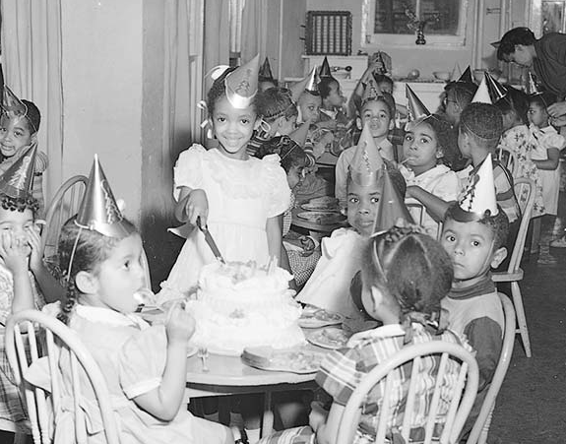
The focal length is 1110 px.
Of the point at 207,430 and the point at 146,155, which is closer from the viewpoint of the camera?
the point at 207,430

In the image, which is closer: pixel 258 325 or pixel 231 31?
pixel 258 325

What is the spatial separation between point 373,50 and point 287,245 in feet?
17.8

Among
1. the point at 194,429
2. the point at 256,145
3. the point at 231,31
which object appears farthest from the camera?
the point at 231,31

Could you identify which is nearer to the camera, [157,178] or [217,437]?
[217,437]

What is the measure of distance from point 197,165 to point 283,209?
0.35 metres

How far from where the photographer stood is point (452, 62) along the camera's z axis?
9.89 metres

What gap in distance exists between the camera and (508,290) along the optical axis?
17.9 ft

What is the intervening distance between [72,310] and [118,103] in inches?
137

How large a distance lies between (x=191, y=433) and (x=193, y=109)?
15.8ft

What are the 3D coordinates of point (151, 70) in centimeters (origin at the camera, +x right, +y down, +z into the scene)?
(-71, -81, 595)

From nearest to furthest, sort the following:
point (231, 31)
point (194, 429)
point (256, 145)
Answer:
1. point (194, 429)
2. point (256, 145)
3. point (231, 31)

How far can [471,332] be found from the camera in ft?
9.41

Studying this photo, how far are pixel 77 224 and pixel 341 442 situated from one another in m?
0.77

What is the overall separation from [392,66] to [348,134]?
11.8 feet

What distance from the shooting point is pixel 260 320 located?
109 inches

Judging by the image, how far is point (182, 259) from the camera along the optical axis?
12.0ft

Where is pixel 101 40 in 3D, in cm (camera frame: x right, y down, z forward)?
(-96, -96, 589)

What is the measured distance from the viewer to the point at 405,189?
4.17 metres

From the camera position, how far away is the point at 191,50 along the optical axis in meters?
7.22

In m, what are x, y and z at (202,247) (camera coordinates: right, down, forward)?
(-0.26, 0.08, 3.59)

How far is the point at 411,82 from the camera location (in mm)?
9627

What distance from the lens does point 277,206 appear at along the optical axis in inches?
149
